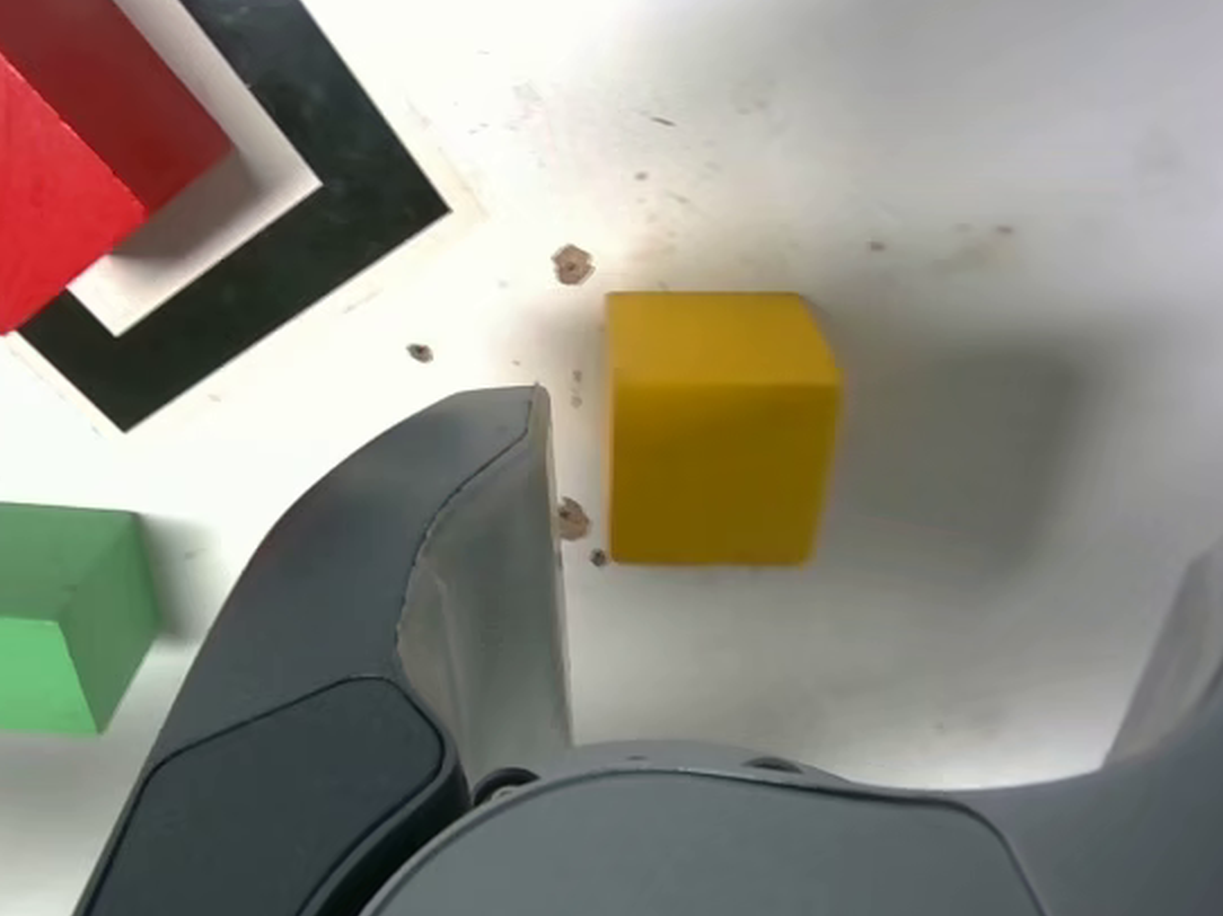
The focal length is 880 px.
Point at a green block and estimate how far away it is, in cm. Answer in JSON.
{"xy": [28, 621], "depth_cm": 18.9}
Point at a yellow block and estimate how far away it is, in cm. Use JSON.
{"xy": [723, 375], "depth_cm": 14.9}
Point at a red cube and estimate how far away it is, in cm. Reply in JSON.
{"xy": [7, 131], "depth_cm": 13.0}
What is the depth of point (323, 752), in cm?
6.9
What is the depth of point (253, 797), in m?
0.067
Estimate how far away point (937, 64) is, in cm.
15.6
